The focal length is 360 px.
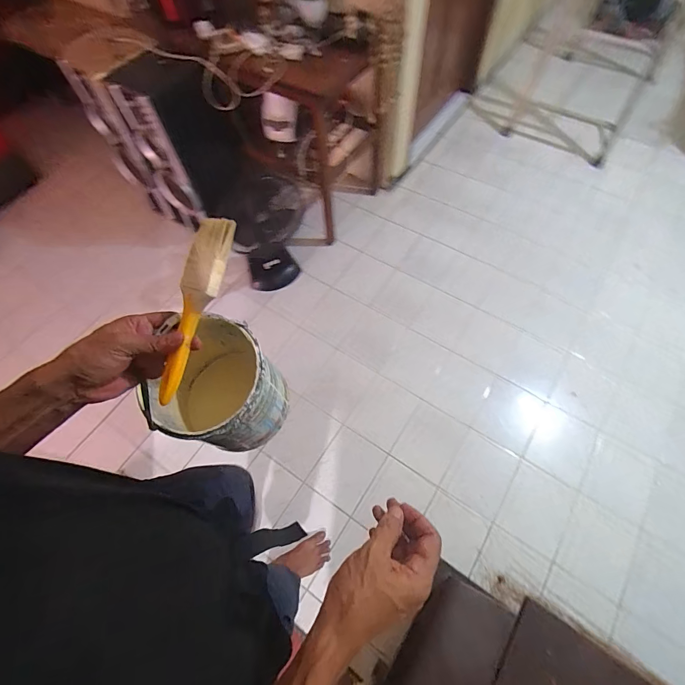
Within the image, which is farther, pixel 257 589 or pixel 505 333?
pixel 505 333

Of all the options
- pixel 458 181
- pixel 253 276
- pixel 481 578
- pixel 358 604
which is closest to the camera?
pixel 358 604

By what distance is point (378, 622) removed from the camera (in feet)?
1.002

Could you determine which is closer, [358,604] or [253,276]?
[358,604]

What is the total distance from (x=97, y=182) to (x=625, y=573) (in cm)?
259.1

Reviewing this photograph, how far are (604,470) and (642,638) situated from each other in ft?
1.526

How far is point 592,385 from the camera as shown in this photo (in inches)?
55.64

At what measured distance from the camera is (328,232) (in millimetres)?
1779

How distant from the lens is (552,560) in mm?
1119

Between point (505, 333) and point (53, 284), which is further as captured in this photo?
point (53, 284)

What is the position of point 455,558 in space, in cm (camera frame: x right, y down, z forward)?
(35.7, 68.2, 114.7)

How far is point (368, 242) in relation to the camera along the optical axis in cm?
177.5

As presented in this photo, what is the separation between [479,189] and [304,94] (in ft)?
3.431

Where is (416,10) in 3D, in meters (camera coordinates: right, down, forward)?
(0.286, -1.280, 1.399)

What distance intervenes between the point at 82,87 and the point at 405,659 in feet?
6.415

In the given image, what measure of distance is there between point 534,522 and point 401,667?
609mm

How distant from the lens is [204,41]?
120.1 cm

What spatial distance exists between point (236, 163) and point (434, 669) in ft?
6.053

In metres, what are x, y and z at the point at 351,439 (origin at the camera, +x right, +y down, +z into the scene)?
(0.033, 0.363, 1.360)

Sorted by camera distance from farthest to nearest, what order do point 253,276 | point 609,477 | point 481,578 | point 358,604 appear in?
point 253,276 > point 609,477 > point 481,578 > point 358,604

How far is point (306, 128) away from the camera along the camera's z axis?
144.9cm

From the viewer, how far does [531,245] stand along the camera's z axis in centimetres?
176.1

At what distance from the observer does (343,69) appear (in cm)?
130.6
